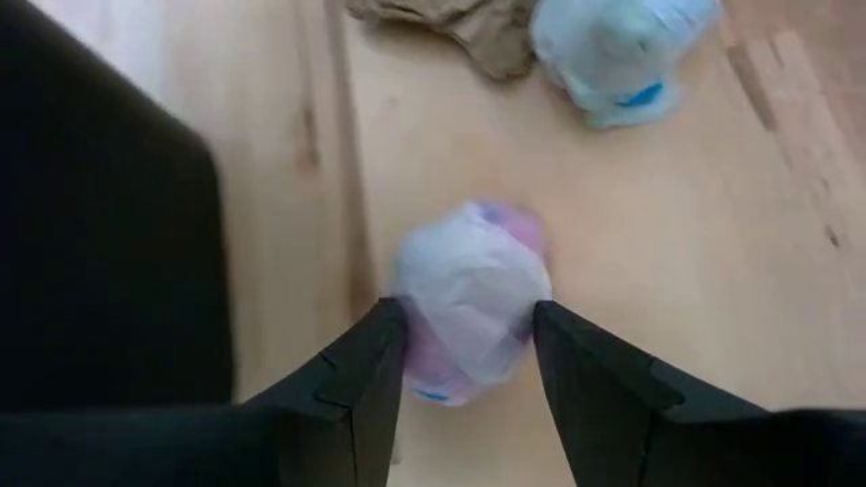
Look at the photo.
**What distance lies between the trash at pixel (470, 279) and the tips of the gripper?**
13mm.

